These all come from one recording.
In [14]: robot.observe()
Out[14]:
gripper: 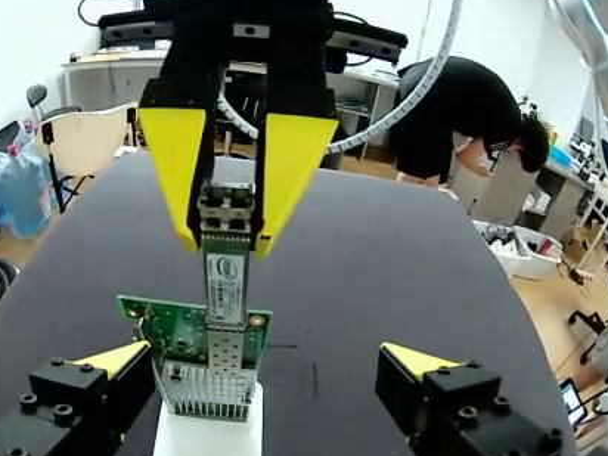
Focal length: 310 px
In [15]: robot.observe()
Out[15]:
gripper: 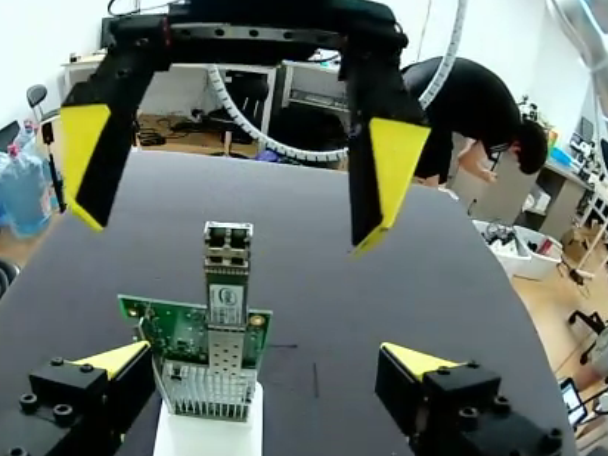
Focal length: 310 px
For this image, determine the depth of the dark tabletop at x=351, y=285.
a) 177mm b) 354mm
b
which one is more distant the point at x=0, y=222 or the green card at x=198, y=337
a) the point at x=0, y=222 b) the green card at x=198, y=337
a
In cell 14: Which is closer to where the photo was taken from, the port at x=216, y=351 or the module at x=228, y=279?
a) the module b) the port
a
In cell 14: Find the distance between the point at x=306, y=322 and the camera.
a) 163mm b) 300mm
b
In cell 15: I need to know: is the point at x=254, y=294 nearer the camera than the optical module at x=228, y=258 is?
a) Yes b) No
b
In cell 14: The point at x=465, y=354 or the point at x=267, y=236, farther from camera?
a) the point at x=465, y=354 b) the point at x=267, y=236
a
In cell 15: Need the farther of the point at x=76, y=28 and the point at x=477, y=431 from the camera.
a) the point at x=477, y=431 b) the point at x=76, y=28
b
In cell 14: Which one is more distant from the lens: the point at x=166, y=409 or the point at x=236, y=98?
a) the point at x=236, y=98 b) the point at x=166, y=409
a
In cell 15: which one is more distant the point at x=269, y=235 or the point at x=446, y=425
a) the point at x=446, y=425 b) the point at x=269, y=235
b
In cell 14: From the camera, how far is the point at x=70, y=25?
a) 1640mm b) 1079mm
a
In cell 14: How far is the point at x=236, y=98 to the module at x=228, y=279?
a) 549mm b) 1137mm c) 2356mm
c
